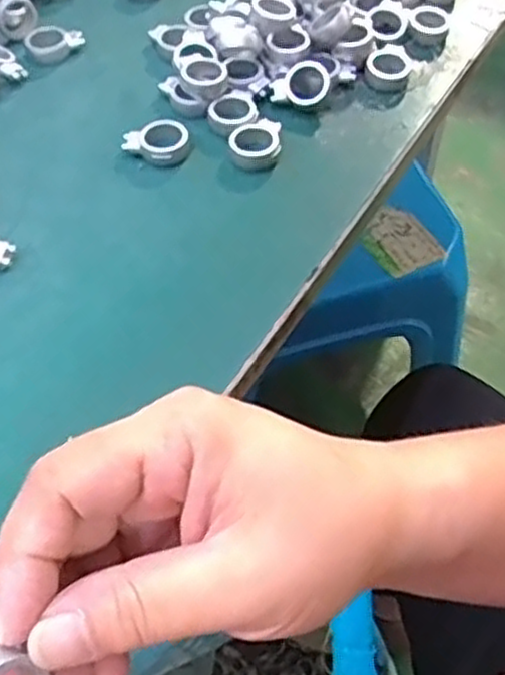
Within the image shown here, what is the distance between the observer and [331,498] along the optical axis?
20.3 cm

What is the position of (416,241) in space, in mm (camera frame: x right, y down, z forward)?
(153, -90, 690)

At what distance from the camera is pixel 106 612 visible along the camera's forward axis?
0.191 metres

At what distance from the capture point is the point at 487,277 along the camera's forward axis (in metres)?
1.247

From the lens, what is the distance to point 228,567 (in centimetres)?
19.2

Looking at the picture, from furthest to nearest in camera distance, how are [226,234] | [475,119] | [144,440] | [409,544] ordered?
[475,119] > [226,234] > [409,544] > [144,440]

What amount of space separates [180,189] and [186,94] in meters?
0.061

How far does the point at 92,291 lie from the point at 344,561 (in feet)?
0.602

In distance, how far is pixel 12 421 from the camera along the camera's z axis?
30.2 centimetres

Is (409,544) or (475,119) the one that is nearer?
(409,544)

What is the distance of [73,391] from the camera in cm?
30.9

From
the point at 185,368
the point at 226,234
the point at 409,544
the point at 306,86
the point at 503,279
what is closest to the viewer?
the point at 409,544

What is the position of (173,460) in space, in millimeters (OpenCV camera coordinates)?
(-20, 32, 197)

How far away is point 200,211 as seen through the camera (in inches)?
14.57

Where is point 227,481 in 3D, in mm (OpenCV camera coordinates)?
(-6, 37, 198)

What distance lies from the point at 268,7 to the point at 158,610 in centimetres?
33.7

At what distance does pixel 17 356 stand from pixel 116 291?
0.051 metres

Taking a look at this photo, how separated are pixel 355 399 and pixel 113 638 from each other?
96.6 centimetres

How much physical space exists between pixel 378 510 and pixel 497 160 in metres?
1.311

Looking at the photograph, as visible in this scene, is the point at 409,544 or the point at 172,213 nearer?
the point at 409,544

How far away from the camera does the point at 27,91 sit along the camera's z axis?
42.7 cm

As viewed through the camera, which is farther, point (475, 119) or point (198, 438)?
point (475, 119)

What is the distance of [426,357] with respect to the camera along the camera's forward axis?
75.3cm
